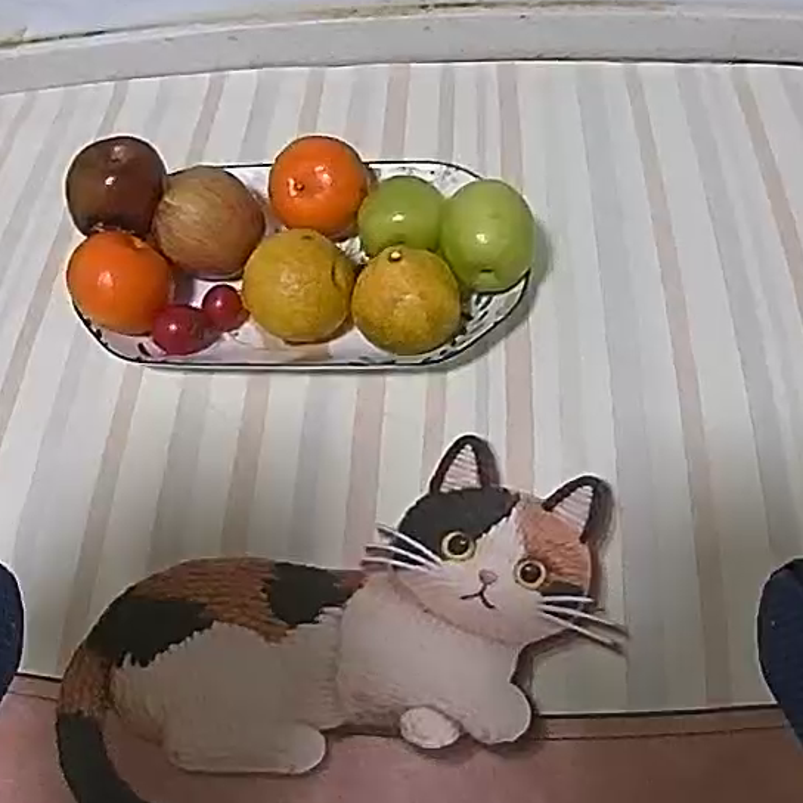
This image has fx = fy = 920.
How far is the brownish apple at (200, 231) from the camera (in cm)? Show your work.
Actual span ≈ 6.4 cm
Opposite edges: (178, 269), (234, 177)
Span in pixels = √((234 − 178)² + (269 − 177)²) = 108 px
Depth = focal length × actual span ÷ span in pixels = 920 × 6.4 ÷ 108 = 54.5 cm
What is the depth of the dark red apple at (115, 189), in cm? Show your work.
Actual span ≈ 5.9 cm
Opposite edges: (113, 231), (118, 135)
Span in pixels = √((118 − 113)² + (231 − 135)²) = 96 px
Depth = focal length × actual span ÷ span in pixels = 920 × 5.9 ÷ 96 = 56.5 cm
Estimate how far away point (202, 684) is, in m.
0.42
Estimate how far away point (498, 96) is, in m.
0.66
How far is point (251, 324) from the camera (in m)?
0.54
